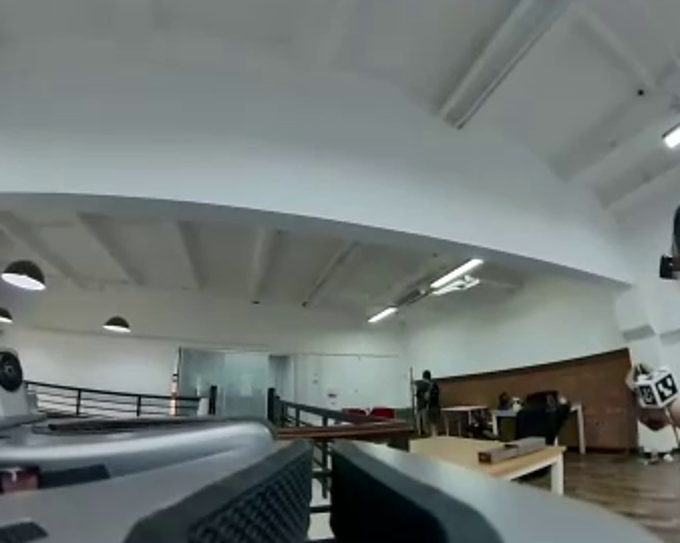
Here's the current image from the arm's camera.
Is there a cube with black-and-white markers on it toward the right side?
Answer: Yes, a white cube with black marker patterns is at the right.
Estimate how far from the lens the spot at pixel (379, 73) is. Answer in m.
Answer: roughly 2.39 m
Is it the case that the spot at pixel (278, 258) lies farther from the camera than the table @ (512, 469)?
Answer: yep
How far off is the spot at pixel (584, 268) from whoever took this picture (m)?
Answer: roughly 2.62 m
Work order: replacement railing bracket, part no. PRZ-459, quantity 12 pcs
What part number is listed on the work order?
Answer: PRZ-459
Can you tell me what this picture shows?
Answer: A wide view of a large indoor room with a white beamed ceiling, hanging lamps, black railings, tables and a person standing in the background, with dark textured gripper fingers in the foreground.
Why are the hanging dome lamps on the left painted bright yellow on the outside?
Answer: The hanging dome lamps are actually dark on the outside, not bright yellow.
Determine whether the spot at pixel (451, 445) is located at a distance greater than 4.7 m from the camera.
Answer: nope
